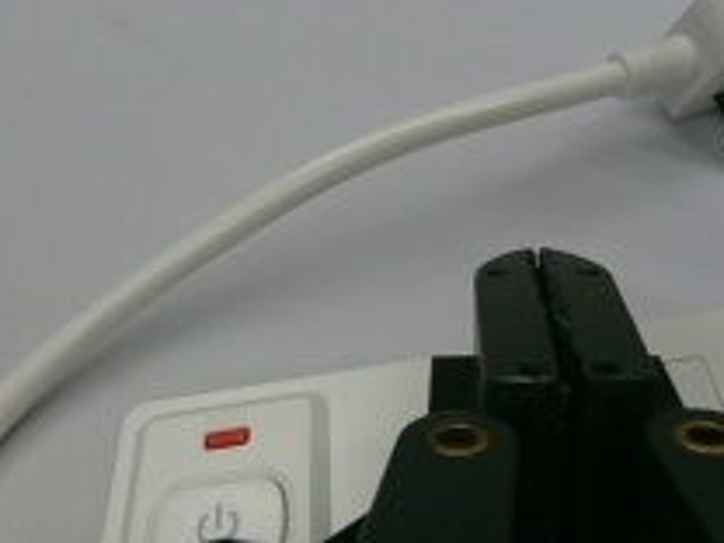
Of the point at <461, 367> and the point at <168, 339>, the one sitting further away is the point at <168, 339>.
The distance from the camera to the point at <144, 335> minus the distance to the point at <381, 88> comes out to -1.6 inches.
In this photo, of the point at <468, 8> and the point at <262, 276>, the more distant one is the point at <468, 8>.
